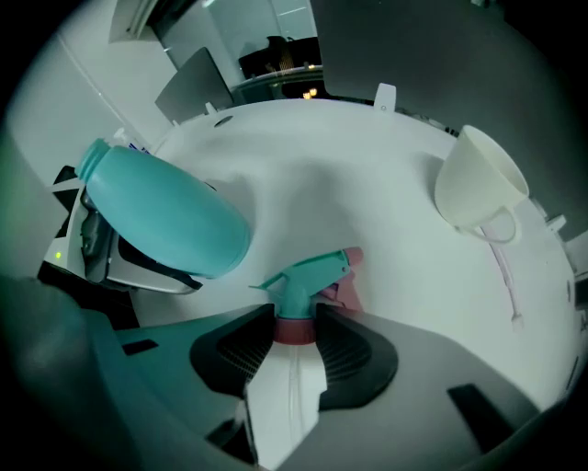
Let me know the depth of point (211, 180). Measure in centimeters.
20.6 cm

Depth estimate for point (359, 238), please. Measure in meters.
0.120 m

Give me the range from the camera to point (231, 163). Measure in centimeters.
21.2 cm

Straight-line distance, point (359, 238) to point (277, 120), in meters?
0.294 m

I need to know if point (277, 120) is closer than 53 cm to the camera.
yes

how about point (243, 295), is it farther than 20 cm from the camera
no

